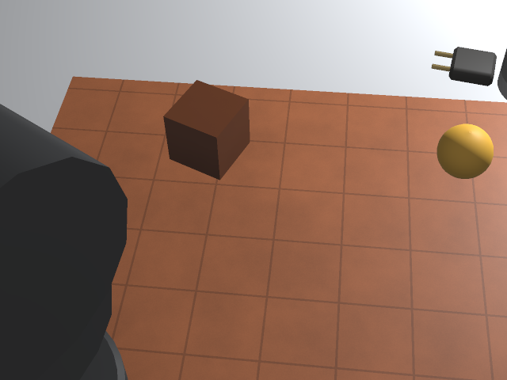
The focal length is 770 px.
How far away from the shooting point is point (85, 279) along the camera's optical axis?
11.39 inches

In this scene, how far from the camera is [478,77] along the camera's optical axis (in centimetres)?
67.5

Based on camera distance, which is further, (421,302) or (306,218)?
(306,218)

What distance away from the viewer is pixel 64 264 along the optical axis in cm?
27.3

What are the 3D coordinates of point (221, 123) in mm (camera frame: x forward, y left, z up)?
(587, 24, 51)

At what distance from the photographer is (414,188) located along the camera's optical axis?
605 mm

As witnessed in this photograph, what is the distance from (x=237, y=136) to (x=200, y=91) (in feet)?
0.15

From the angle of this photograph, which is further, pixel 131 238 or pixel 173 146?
pixel 173 146

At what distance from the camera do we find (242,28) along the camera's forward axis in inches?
29.27

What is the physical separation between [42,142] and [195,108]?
350 millimetres

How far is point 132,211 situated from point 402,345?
22.6 cm

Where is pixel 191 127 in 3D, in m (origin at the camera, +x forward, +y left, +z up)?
(0.585, 0.047, 0.048)

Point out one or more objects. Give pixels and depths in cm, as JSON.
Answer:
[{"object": "charger", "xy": [469, 66], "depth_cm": 68.0}, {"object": "block", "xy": [207, 129], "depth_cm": 58.3}]

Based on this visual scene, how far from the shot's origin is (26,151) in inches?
9.63

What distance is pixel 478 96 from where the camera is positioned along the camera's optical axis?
0.68 metres

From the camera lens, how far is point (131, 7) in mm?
769

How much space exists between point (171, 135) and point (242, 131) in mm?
57

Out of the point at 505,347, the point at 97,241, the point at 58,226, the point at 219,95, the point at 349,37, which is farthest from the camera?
the point at 349,37
